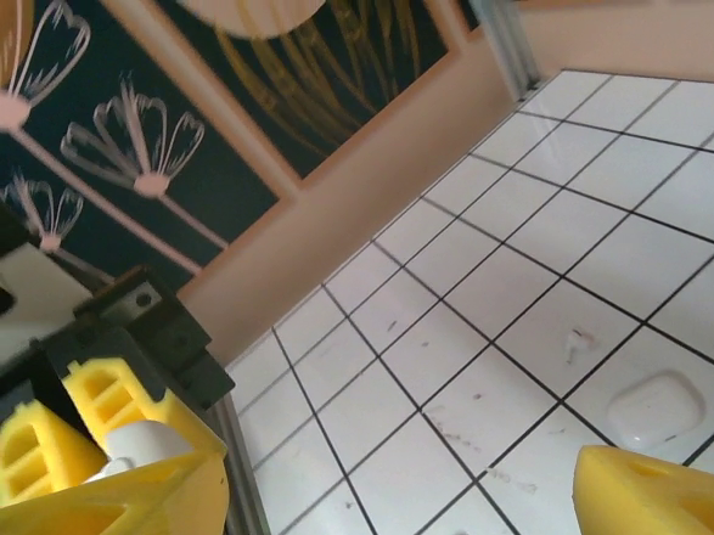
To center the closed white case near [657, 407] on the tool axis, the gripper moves 20.3 cm right and 16.7 cm down.
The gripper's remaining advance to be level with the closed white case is 22.2 cm.
